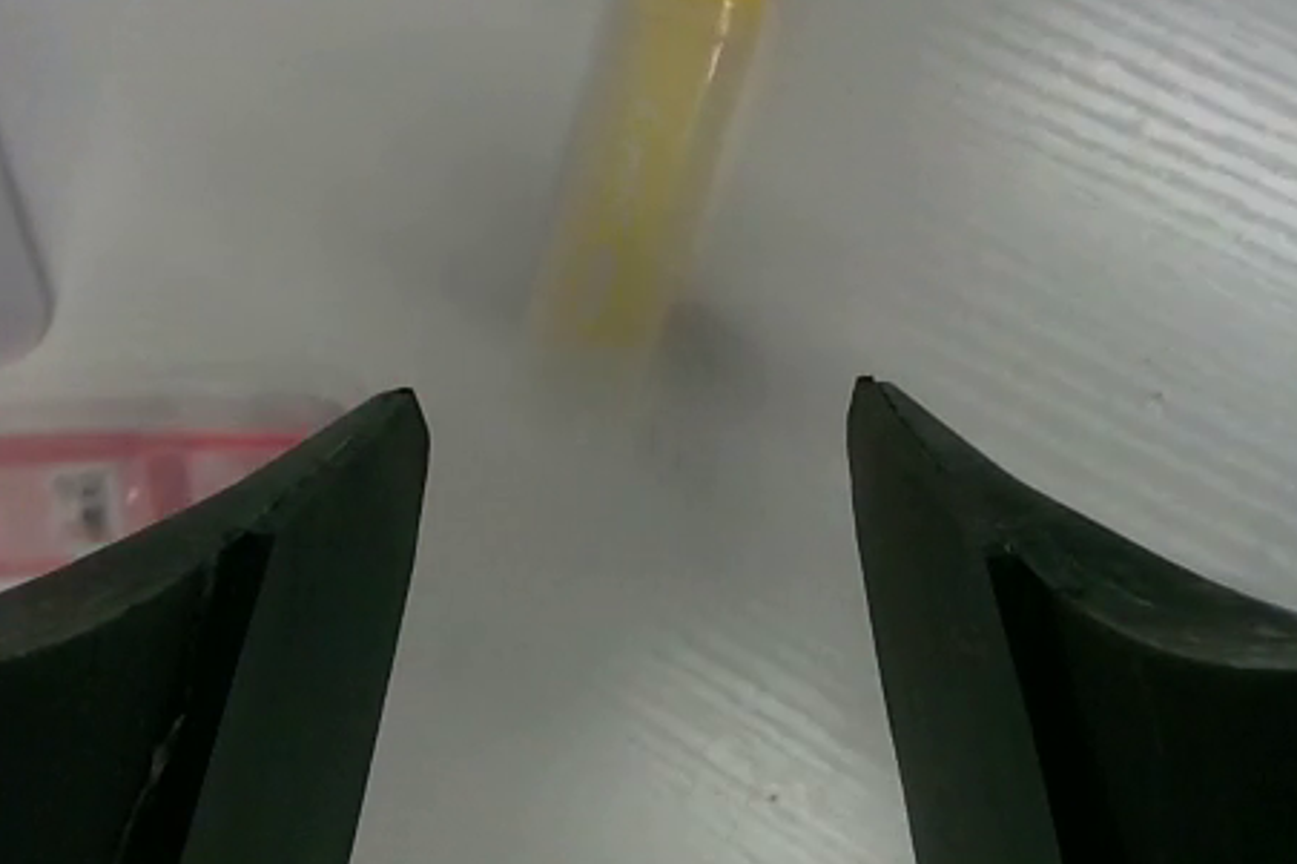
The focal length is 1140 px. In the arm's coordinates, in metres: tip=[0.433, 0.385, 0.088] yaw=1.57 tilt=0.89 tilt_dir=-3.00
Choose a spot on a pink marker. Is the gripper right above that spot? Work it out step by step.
Pink marker: pixel (15, 506)
Where the gripper would land: (696, 376)
Gap right in the image: about -0.126 m
Gap up in the image: about -0.024 m
Image right, in the arm's axes = (cos(yaw), sin(yaw)) = (cos(1.57), sin(1.57)) = (0.001, 1.000)
Image up, in the arm's axes = (-sin(yaw), cos(yaw)) = (-1.000, 0.001)
Move = gap right * image right + gap up * image up = -0.126 * (0.001, 1.000) + (-0.024) * (-1.000, 0.001) = (0.024, -0.126) m
Target = tip + move = (0.433, 0.385) + (0.024, -0.126) = (0.457, 0.259) m
Distance to move = sqrt(0.024^2 + (-0.126)^2) = 0.128 m
Lined up (within 0.02 m)? 0.128 >= 0.02, so no
